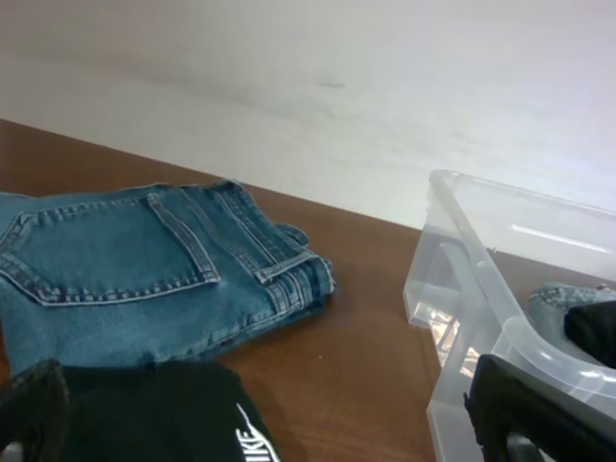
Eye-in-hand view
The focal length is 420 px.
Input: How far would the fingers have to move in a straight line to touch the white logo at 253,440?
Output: 15.8 centimetres
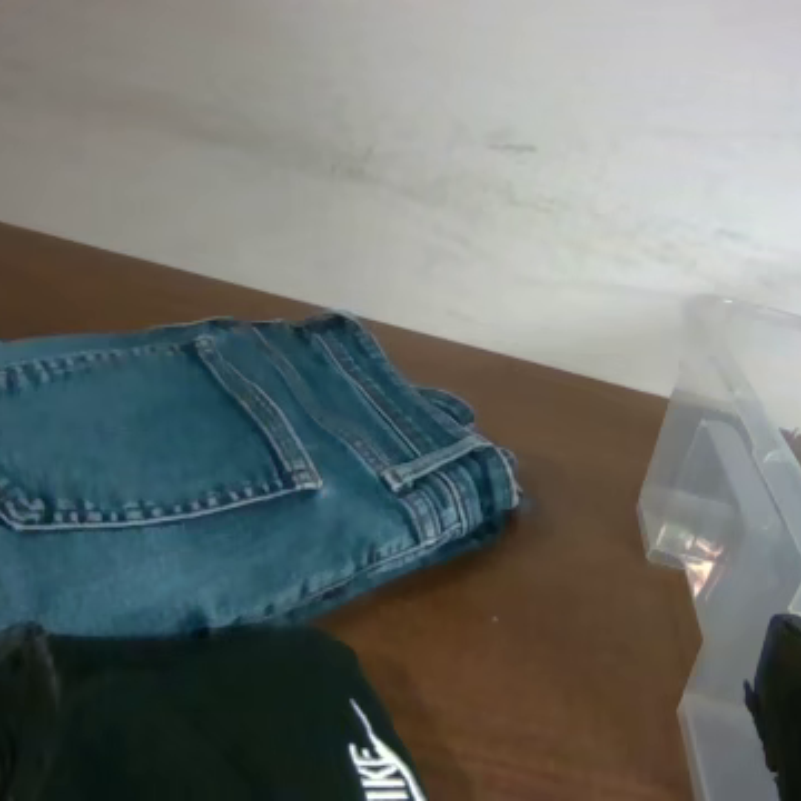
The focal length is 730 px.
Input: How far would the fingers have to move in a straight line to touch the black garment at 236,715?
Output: 17.7 centimetres
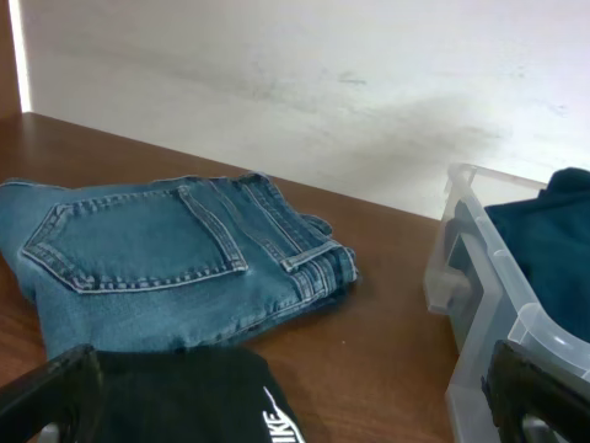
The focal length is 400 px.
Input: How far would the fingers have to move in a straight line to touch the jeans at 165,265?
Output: 23.8 centimetres
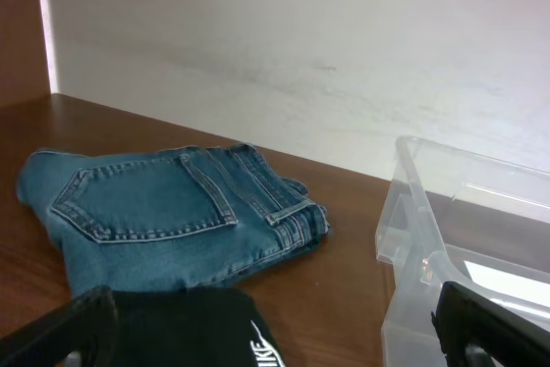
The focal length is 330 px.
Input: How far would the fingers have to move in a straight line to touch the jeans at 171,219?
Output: 23.9 centimetres
